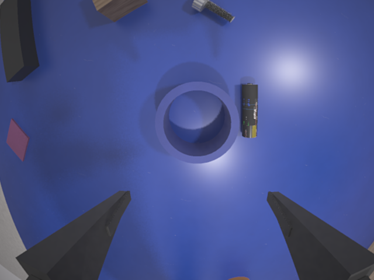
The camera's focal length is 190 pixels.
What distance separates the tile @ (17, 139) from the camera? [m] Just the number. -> 0.275
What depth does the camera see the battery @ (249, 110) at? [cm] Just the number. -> 22.8
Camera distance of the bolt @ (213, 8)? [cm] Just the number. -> 19.3
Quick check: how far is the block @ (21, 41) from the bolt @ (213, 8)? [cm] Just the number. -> 29.7
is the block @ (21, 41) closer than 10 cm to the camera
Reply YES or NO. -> NO
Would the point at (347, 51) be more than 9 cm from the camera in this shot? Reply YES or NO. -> YES
